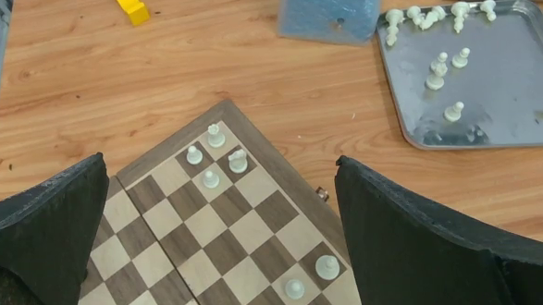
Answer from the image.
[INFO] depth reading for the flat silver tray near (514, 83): 429 mm
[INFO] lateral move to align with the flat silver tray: Right by 315 mm
